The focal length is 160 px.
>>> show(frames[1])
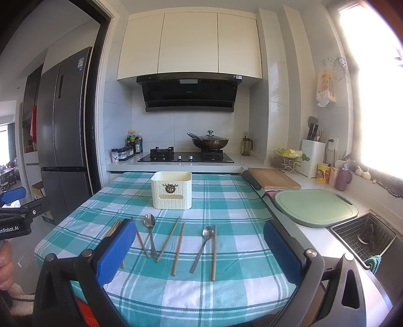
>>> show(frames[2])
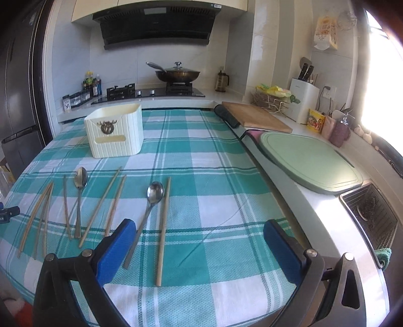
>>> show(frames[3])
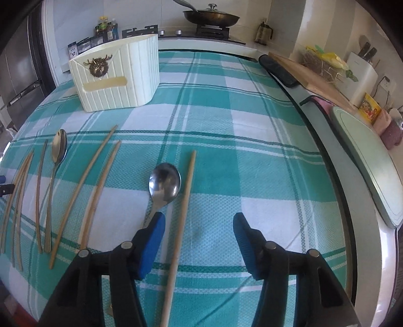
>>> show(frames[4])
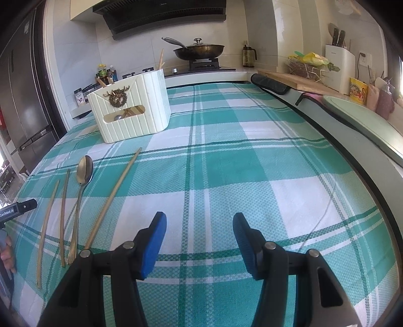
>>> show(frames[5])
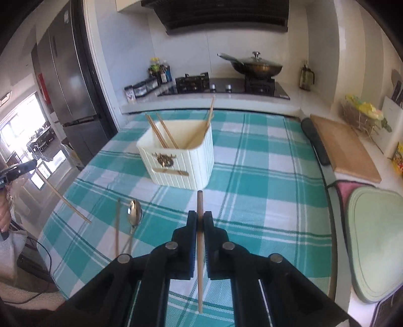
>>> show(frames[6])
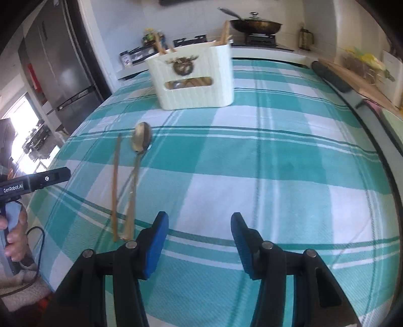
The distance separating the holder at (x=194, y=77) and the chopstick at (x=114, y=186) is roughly 228 mm.
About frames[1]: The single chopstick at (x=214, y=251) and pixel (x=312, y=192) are 547 mm apart.
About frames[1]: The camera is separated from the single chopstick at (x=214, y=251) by 390 mm.
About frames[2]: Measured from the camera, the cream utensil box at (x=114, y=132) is 356 mm away.
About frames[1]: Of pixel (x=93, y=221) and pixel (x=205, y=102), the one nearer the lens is pixel (x=93, y=221).
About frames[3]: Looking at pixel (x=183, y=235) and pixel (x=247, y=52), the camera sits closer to pixel (x=183, y=235).
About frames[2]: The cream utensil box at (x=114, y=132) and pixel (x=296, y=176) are 447 mm apart.
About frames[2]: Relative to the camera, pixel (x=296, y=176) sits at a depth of 268 mm.
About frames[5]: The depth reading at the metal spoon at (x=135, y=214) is 334 mm.
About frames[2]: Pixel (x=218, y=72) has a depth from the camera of 1185 mm.
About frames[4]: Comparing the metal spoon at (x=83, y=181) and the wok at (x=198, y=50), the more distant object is the wok.
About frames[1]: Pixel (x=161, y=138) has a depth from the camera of 1577 mm.
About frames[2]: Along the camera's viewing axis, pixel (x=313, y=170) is 292 mm out.
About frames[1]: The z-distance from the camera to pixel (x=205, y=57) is 1007 mm.
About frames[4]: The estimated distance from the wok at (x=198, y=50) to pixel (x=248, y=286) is 976 mm.
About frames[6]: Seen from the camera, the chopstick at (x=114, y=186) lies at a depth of 208 mm.
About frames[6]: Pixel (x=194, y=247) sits 141 mm from the camera.
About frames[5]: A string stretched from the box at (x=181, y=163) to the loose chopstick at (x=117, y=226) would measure 225 mm.
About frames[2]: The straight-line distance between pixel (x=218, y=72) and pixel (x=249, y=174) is 1225 mm.
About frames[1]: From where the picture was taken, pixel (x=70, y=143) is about 942 mm away.
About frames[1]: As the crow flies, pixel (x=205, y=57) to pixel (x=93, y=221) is 1345 mm.
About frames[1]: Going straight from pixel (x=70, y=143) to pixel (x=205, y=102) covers 1282 mm.
